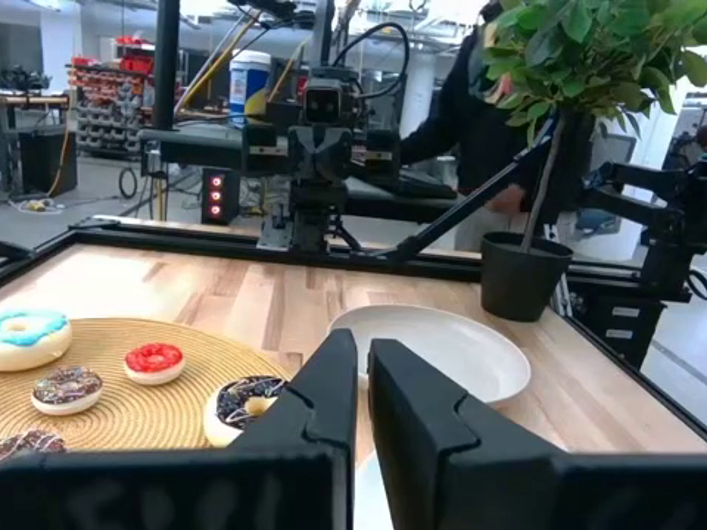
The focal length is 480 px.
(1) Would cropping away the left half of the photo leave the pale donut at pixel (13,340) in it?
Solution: No.
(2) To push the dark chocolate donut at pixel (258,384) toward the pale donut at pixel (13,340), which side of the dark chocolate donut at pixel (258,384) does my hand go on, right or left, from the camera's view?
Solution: Right.
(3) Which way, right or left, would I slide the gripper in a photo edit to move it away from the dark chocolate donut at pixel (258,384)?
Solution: Right.
